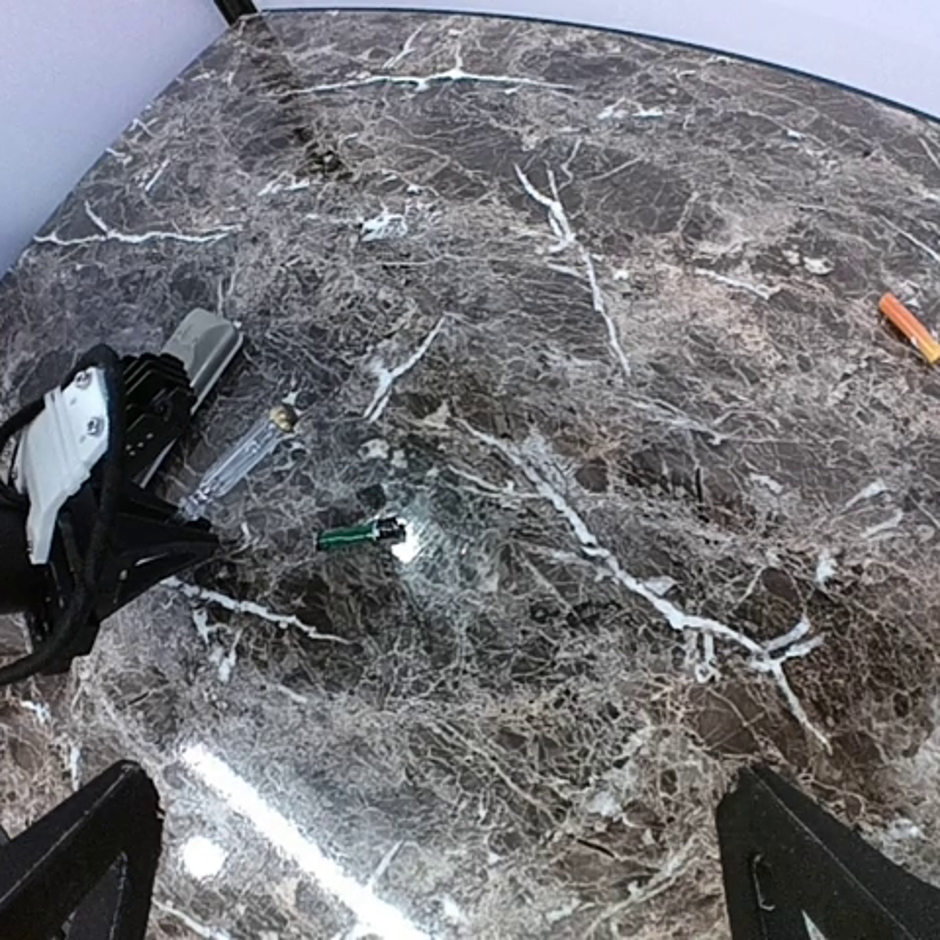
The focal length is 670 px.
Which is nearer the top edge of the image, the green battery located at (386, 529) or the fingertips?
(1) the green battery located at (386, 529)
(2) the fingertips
1

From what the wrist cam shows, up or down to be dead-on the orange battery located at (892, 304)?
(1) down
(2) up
2

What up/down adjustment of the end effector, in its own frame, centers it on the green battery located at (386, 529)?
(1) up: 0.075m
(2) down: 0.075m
2

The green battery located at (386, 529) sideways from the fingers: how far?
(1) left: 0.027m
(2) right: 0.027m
1

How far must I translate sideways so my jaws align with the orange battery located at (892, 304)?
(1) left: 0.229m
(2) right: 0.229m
2

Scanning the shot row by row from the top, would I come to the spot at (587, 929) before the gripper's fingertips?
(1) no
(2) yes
1

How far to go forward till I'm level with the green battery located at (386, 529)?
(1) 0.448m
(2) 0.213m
2

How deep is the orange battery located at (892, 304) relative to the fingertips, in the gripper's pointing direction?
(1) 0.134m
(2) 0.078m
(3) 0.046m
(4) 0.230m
4

